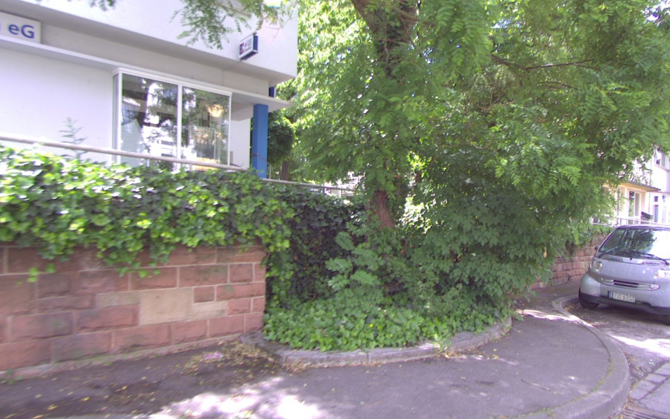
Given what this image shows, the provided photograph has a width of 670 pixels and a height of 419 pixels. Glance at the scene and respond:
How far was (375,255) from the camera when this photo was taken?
531 centimetres

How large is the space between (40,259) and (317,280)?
3.23m

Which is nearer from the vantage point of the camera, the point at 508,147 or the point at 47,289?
the point at 47,289

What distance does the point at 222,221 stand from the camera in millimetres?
4281

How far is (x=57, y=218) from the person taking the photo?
3431 millimetres

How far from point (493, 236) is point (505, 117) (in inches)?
52.0

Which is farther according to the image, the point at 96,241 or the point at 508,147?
the point at 508,147

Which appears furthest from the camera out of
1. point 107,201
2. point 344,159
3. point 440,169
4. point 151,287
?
point 440,169

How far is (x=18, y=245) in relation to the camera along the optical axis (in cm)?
337

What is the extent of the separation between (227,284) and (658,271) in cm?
668

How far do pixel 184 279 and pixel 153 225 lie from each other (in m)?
0.65

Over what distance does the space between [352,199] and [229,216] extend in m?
2.78

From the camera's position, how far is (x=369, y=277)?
211 inches

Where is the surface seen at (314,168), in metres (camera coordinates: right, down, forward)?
(-0.22, -0.44, 4.96)

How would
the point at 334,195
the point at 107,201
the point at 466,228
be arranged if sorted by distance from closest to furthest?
the point at 107,201 < the point at 466,228 < the point at 334,195

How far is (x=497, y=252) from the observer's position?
5525 mm

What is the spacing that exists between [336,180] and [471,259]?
1925 millimetres

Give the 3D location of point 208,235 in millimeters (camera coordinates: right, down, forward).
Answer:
(-1171, 228, 4119)

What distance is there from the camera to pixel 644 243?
8560mm

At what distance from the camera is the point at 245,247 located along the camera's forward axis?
14.7ft

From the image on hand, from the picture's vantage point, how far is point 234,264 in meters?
4.58

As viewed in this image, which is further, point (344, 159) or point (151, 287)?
point (344, 159)

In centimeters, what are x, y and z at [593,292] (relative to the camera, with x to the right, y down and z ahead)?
(446, 138, 746)
